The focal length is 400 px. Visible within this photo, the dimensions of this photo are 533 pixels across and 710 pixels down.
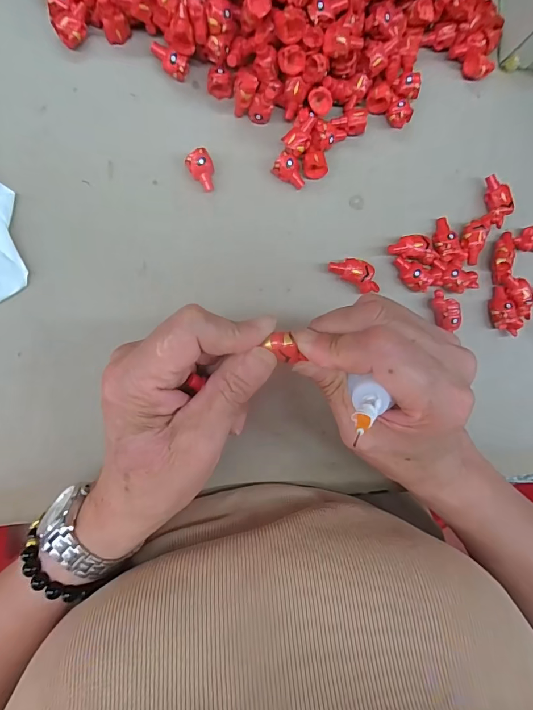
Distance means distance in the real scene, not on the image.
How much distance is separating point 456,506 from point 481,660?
0.07 meters

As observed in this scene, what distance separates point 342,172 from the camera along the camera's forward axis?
0.29 metres

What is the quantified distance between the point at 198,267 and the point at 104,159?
9.3 centimetres

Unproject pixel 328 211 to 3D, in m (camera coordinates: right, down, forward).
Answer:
(0.045, -0.104, 0.286)

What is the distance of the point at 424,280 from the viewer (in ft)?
0.93

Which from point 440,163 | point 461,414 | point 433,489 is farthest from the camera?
point 440,163

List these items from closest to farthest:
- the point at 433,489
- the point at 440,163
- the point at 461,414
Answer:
the point at 461,414, the point at 433,489, the point at 440,163

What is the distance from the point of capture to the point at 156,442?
174 mm

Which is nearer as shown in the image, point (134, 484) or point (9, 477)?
point (134, 484)

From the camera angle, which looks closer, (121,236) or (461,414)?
(461,414)

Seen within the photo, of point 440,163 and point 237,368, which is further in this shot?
point 440,163

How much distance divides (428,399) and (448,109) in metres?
0.25

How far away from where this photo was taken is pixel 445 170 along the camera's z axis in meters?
0.30

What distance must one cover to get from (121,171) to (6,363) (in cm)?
14.6

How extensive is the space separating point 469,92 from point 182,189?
23.2 centimetres

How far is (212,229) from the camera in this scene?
27.9 centimetres

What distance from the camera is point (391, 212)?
29.1cm

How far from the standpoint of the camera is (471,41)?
0.962ft

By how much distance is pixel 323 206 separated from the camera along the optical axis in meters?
0.29

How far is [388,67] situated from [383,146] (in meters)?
0.05

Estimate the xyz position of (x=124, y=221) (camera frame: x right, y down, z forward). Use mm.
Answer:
(-96, -90, 268)

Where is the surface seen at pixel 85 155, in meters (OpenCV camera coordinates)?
(-0.120, -0.132, 0.263)

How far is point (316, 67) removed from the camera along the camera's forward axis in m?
0.26
